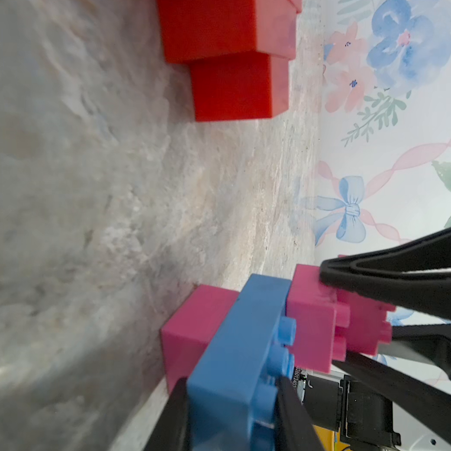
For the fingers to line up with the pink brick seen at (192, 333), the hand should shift 14 millimetres left.
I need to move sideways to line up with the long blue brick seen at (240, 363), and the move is 2 millimetres right.
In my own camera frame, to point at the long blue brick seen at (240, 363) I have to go up.
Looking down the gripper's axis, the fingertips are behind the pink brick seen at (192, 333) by 11 millimetres.
